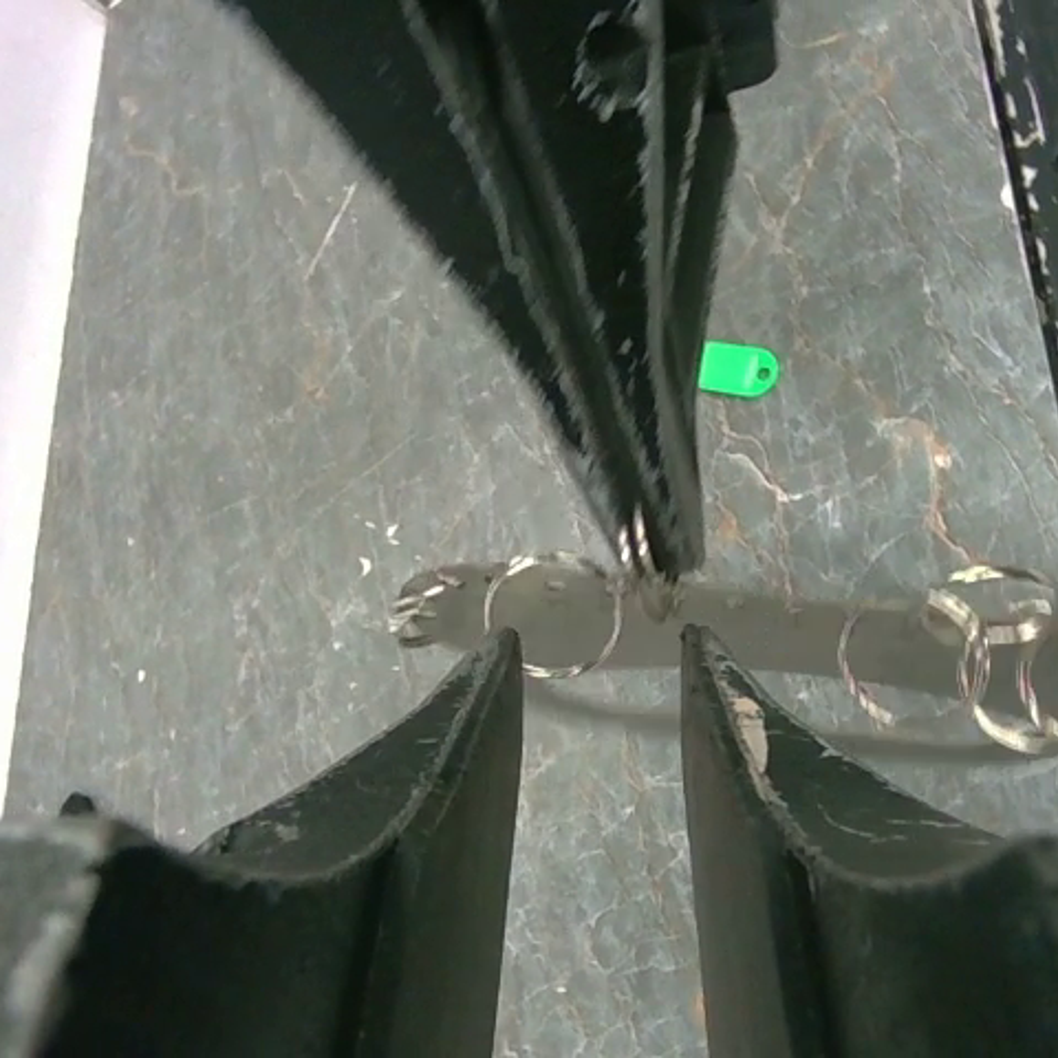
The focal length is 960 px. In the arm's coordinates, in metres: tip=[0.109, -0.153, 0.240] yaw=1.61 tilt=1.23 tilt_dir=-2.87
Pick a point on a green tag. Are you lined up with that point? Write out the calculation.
Green tag: pixel (741, 369)
Spot straight below the gripper: (633, 659)
Gap right in the image ~ -0.076 m (measured parallel to the ground, though from here the point appears right of the landing spot)
Gap up in the image ~ 0.159 m
Image right, in the arm's axes = (cos(yaw), sin(yaw)) = (cos(1.61), sin(1.61)) = (-0.039, 0.999)
Image up, in the arm's axes = (-sin(yaw), cos(yaw)) = (-0.999, -0.039)
Move = gap right * image right + gap up * image up = -0.076 * (-0.039, 0.999) + 0.159 * (-0.999, -0.039) = (-0.156, -0.082) m
Goal = tip + move = (0.109, -0.153) + (-0.156, -0.082) = (-0.047, -0.235) m
Length of the move = sqrt((-0.156)**2 + (-0.082)**2) = 0.176 m
Lined up (within 0.02 m)? 0.176 >= 0.02, so no
